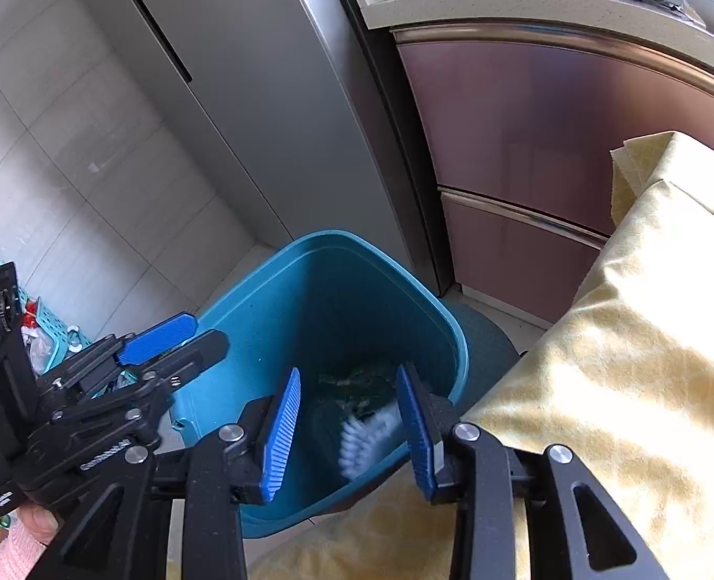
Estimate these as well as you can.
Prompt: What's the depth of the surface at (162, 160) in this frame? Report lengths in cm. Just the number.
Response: 99.4

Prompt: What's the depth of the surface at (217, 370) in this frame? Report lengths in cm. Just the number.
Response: 26.8

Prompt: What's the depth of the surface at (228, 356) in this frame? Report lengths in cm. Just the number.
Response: 27.9

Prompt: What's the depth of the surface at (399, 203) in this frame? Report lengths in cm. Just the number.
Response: 61.4

